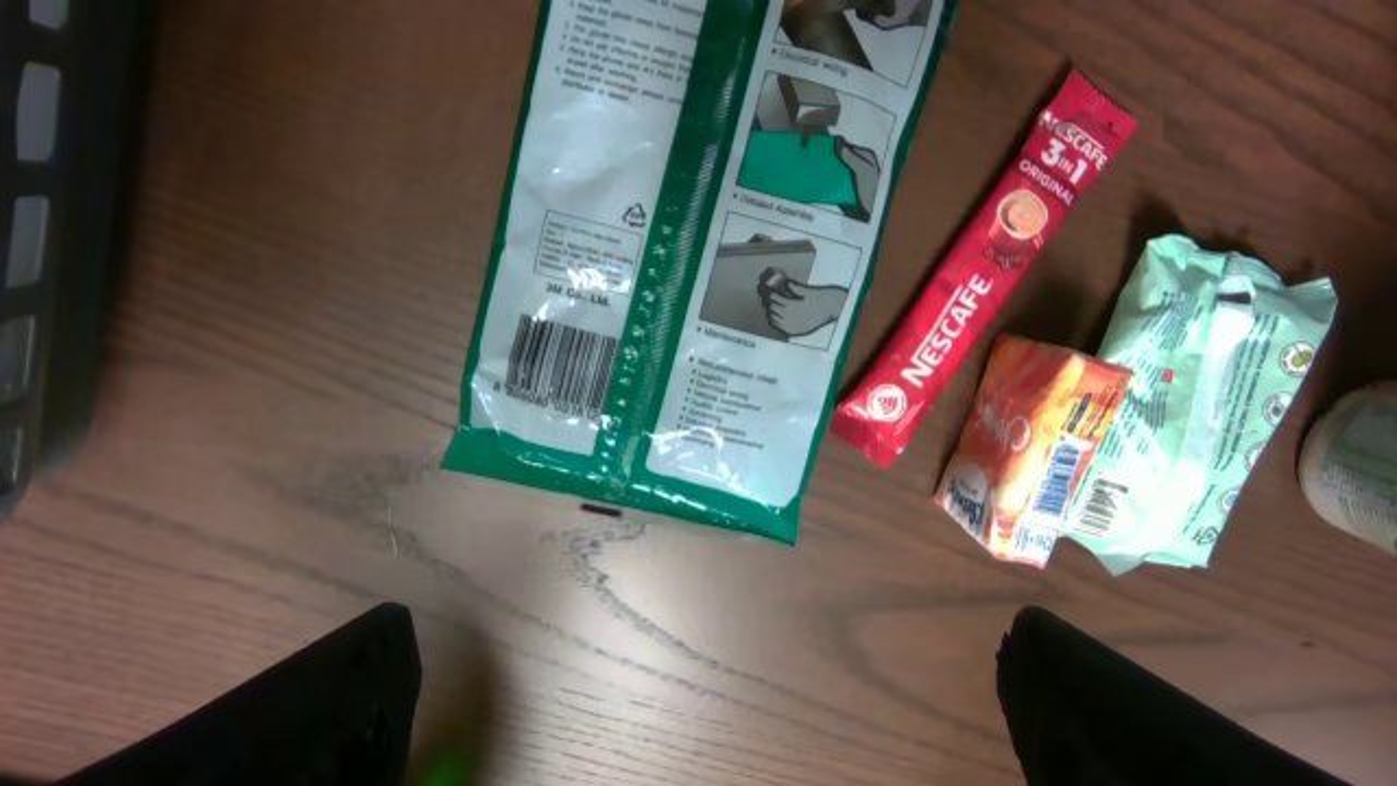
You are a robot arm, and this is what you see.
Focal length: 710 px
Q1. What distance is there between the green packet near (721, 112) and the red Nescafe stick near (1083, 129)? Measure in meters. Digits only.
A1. 0.131

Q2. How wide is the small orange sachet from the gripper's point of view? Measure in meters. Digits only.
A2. 0.046

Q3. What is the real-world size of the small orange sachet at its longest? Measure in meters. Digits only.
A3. 0.071

